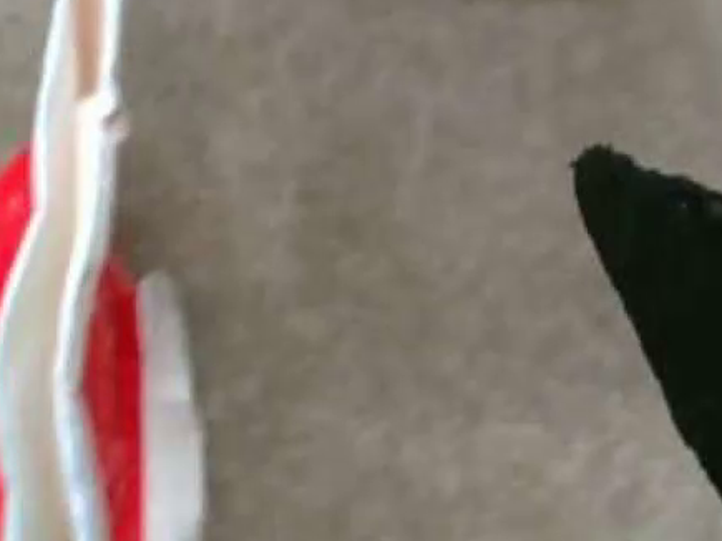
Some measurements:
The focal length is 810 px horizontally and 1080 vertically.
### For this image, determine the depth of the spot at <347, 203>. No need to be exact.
11 inches

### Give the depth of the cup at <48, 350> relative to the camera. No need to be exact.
6 inches

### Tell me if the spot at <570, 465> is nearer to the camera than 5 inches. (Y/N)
N

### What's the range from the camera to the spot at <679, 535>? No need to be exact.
11 inches

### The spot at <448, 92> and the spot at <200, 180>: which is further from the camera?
The spot at <448, 92>

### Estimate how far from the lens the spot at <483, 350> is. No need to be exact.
11 inches

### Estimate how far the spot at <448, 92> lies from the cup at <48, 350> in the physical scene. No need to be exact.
8 inches

